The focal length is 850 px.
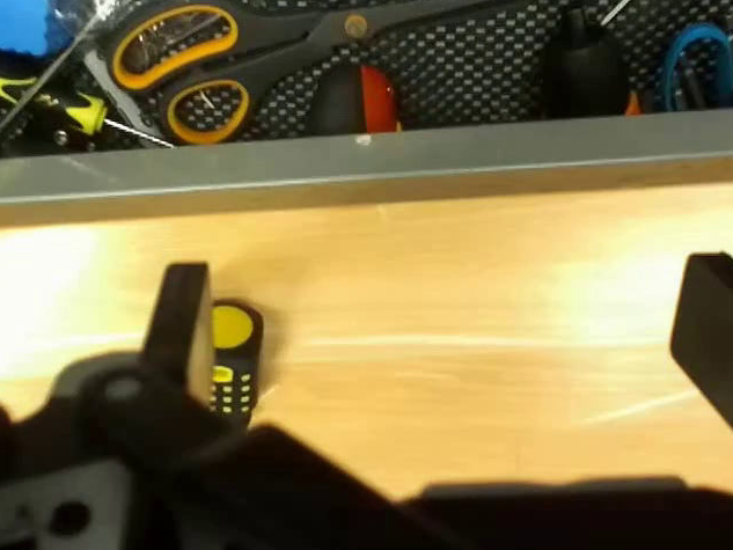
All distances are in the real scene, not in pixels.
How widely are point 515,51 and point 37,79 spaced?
0.745 ft

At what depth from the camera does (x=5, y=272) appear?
0.346m

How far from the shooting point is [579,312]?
0.362 m

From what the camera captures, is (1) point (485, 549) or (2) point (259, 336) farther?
(2) point (259, 336)

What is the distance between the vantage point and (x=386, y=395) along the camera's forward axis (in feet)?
1.275

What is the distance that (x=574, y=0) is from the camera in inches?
15.16

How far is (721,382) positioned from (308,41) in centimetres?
28.9

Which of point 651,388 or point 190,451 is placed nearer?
point 190,451

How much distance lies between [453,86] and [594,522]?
338 mm

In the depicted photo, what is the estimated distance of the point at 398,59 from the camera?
0.401 meters

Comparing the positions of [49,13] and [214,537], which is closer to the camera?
[214,537]

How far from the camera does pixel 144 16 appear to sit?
0.385 meters

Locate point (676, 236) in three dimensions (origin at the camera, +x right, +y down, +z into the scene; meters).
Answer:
(0.122, -0.015, 0.341)

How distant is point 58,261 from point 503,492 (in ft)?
0.931

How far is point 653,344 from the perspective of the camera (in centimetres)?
37.3

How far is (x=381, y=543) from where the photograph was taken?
0.078 m

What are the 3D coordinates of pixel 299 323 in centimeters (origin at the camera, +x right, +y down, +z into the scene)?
(-2.9, 2.1, 36.3)
